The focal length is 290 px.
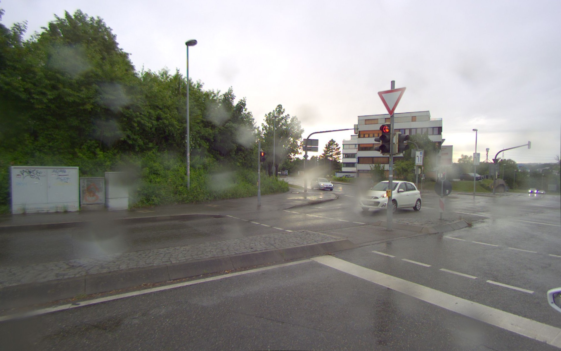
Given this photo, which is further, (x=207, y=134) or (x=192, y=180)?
(x=207, y=134)

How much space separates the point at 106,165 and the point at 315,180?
84.0 feet

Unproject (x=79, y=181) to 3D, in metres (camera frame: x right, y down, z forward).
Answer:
(-7.42, 0.15, 10.51)

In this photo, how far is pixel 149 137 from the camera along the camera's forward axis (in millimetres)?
17243

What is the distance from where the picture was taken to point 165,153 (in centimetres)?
1789

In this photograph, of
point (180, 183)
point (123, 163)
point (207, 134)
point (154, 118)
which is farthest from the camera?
point (207, 134)

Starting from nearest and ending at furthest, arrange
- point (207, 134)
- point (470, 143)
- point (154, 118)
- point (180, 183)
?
1. point (180, 183)
2. point (154, 118)
3. point (207, 134)
4. point (470, 143)

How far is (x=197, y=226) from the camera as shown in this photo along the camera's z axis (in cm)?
1540

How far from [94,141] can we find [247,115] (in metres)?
15.2

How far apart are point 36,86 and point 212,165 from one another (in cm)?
1017

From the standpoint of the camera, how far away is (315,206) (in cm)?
1503

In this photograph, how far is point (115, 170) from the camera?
1378 cm

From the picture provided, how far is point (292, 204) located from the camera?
1519 cm

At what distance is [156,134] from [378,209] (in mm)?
13591

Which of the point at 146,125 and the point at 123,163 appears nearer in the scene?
the point at 123,163

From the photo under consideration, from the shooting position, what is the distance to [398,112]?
8.34m

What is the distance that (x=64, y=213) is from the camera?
1029 cm

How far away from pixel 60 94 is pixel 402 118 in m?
68.3

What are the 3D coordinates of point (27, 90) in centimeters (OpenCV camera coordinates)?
(-1054, -345, 1187)

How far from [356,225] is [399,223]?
1.45 metres

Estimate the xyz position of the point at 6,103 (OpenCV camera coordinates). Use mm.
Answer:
(-11042, -2833, 11521)

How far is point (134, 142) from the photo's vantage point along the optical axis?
15.4m
